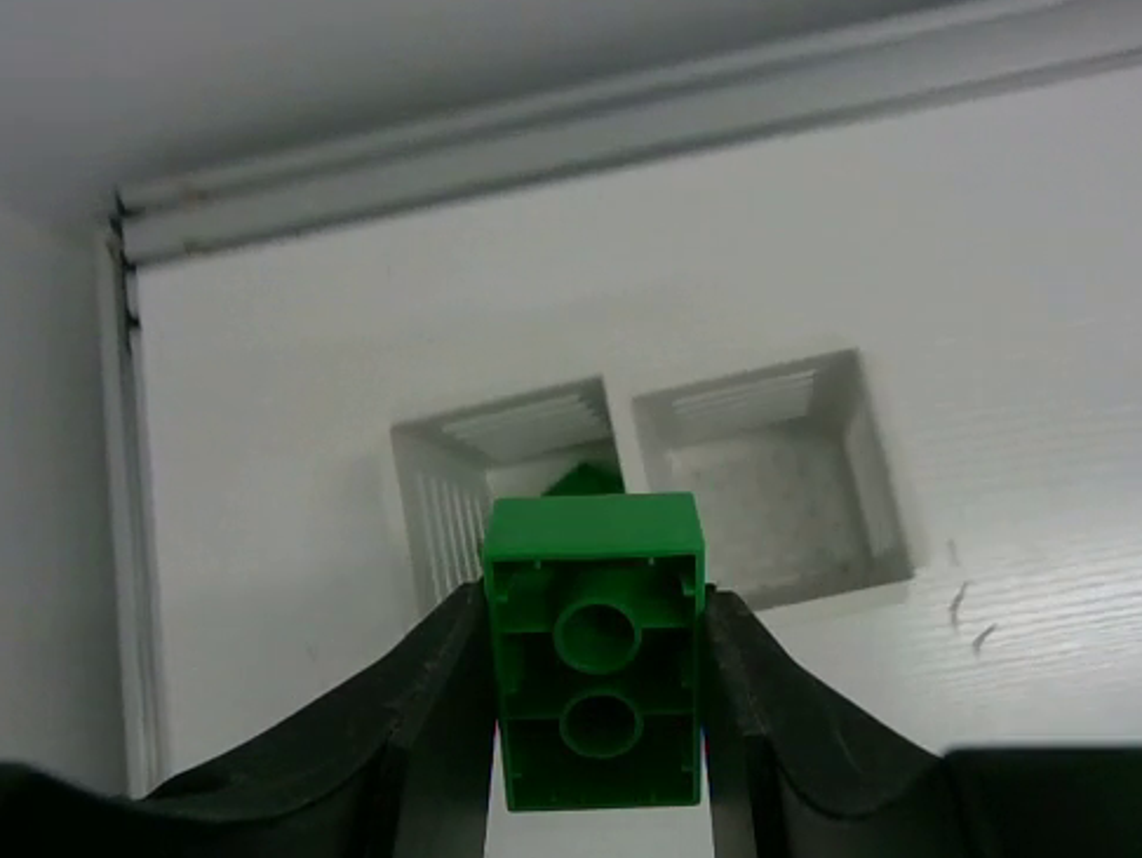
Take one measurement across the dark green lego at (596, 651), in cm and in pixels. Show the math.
Real size ≈ 4.7 cm
Edges: (591, 497), (602, 808)
Size in pixels = √((602 - 591)² + (808 - 497)²) = 311 px
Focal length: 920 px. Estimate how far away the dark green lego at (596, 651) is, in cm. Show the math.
Depth = focal length × real size / size in pixels = 920 × 4.7 / 311 = 13.9 cm
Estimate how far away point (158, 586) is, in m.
0.421
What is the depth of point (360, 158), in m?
0.454
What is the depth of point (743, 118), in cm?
42.3
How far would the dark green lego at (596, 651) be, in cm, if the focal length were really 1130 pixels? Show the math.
Depth = focal length × real size / size in pixels = 1130 × 4.7 / 311 = 17.1 cm
